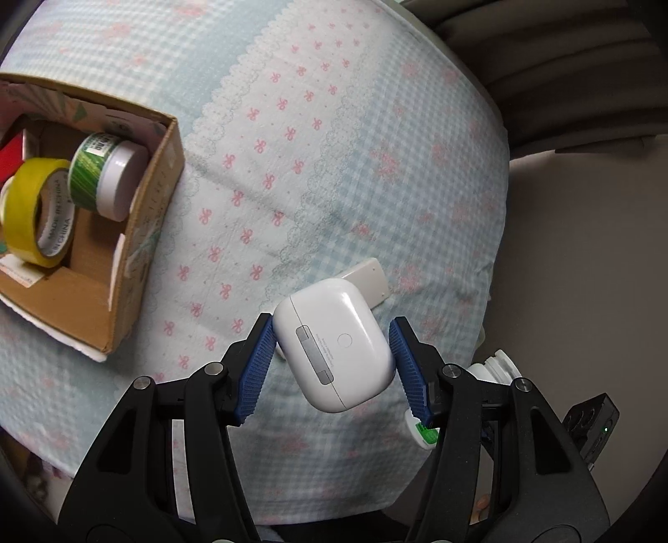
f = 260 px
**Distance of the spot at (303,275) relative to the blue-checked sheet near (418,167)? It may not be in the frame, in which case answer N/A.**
9.1 inches

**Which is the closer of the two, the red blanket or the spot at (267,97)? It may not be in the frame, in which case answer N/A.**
N/A

